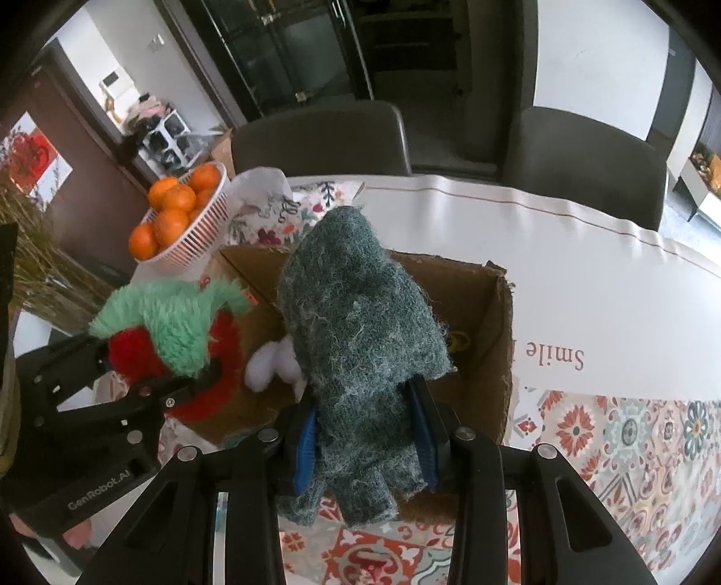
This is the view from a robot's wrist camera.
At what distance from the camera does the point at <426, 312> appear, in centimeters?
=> About 10.3 centimetres from the camera.
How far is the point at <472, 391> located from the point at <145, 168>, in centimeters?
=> Just about 211.4 centimetres.
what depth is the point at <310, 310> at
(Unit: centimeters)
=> It's 10.5 centimetres away.
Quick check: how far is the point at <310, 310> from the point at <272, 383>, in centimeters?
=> Roughly 22.7 centimetres.
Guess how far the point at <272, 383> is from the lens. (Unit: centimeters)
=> Approximately 29.8 centimetres.
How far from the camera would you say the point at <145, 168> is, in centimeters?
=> 123.4 centimetres from the camera.
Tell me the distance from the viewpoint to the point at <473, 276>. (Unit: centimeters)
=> I'd estimate 16.4 centimetres.
